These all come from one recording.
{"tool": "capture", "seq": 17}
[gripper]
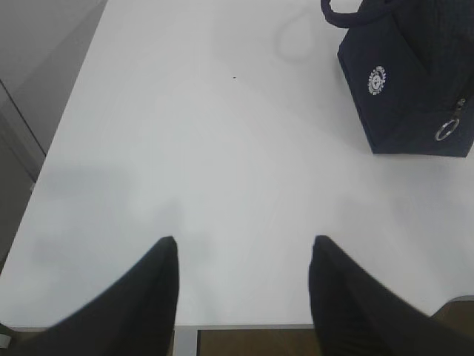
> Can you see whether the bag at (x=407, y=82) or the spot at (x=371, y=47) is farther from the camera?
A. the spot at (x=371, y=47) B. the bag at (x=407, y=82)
A
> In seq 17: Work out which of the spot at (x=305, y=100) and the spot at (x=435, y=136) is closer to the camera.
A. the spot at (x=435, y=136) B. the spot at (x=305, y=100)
A
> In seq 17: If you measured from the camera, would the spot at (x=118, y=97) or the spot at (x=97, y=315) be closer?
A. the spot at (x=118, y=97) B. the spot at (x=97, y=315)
B
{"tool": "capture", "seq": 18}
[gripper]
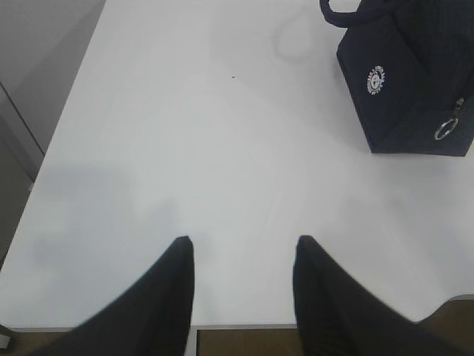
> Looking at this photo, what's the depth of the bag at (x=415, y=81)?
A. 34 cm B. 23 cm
A
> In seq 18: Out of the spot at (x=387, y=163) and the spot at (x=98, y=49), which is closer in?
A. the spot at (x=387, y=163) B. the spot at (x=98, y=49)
A
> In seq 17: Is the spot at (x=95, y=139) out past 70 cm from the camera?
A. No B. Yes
A
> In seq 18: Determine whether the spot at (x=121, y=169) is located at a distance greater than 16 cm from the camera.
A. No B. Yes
B
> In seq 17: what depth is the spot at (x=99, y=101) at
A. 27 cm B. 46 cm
B
